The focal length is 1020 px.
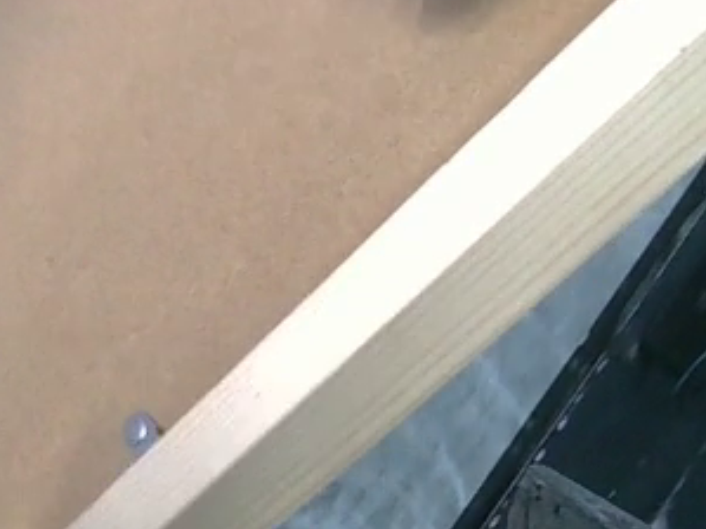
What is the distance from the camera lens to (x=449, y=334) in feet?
0.49

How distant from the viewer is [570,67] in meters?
0.14

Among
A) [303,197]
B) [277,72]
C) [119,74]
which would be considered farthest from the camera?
[119,74]

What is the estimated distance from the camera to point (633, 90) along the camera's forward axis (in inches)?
5.35

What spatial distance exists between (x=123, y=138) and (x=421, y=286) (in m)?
0.10

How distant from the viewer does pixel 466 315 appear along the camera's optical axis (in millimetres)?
149

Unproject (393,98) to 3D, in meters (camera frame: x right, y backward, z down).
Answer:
(0.006, -0.172, -0.027)

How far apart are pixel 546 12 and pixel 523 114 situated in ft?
0.07

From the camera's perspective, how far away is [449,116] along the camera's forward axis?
0.16 meters

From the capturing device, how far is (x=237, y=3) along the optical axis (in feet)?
0.71

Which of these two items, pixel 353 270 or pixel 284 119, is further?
pixel 284 119

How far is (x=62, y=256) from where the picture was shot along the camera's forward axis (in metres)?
0.22

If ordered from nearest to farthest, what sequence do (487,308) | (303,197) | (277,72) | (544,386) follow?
(487,308)
(303,197)
(277,72)
(544,386)

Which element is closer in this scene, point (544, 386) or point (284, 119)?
point (284, 119)

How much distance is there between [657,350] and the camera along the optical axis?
0.52 metres

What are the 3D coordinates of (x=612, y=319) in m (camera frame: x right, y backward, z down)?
(0.131, -0.535, 0.029)

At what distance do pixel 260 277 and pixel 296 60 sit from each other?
45 mm

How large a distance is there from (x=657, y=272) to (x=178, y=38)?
383 millimetres

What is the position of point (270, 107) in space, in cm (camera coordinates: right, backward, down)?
(-1.6, -19.3, -2.9)

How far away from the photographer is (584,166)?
14.1 cm

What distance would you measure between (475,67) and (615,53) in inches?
1.09

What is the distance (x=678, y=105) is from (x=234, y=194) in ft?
0.26

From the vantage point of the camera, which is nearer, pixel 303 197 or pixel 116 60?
pixel 303 197
